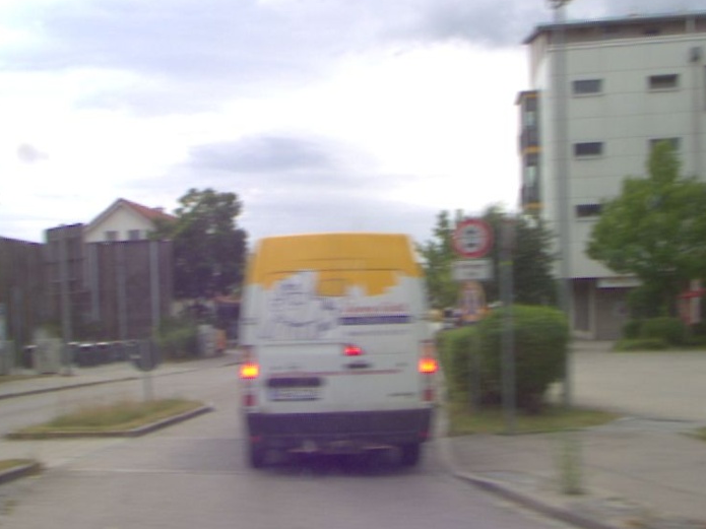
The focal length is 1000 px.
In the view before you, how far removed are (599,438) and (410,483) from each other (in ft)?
11.4

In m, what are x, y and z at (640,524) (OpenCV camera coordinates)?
(1.99, 1.75, 6.99)

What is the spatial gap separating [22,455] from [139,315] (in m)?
35.6

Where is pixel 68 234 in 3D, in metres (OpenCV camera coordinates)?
(-8.82, -0.89, 30.47)

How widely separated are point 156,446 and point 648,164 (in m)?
30.3

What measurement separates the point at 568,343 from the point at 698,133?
36570 mm

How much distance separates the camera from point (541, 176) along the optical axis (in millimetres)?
53562

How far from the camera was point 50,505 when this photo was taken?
8331mm

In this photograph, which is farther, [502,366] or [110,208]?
[110,208]

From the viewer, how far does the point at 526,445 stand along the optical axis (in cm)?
1198

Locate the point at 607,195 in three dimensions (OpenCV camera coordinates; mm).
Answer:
(11903, -3034, 48571)

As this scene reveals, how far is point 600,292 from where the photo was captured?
50485 millimetres

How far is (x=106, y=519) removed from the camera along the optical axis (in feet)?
25.3

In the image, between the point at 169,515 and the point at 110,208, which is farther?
the point at 110,208

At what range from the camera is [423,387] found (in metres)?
10.2

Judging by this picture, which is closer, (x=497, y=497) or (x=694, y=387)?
(x=497, y=497)

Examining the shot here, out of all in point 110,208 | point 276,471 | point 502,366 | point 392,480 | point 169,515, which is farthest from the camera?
point 110,208

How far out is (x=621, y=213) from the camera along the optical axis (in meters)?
38.7

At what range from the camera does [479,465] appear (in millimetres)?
10757

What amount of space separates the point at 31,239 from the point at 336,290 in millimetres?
37086

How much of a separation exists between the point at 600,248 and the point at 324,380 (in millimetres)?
31684

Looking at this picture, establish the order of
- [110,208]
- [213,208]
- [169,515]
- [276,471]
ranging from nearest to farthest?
[169,515] → [276,471] → [213,208] → [110,208]

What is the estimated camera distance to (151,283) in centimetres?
4580
